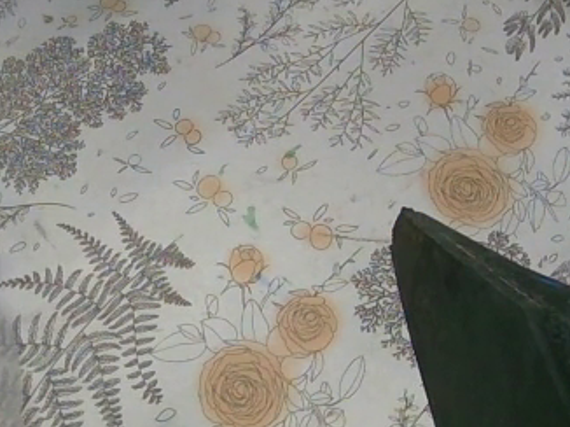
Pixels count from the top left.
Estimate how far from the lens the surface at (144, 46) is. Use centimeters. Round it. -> 37 centimeters.
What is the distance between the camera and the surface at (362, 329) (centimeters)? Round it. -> 33 centimeters.
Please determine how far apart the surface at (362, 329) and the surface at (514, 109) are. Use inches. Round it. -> 6 inches.
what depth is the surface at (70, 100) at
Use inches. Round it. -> 14 inches.
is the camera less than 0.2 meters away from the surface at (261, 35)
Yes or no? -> No.
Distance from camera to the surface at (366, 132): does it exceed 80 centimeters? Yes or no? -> No.
